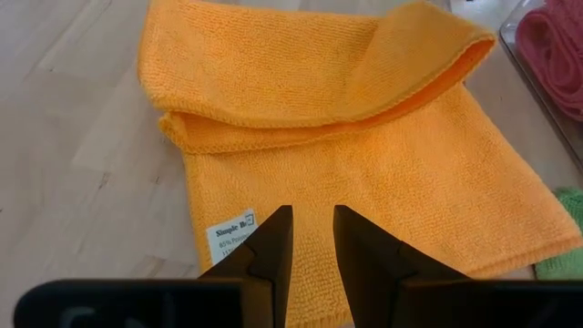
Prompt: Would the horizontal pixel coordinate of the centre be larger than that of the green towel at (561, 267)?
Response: no

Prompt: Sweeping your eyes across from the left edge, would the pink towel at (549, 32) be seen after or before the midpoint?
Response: after

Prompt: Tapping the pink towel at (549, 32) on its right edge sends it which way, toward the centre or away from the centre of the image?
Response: toward the centre

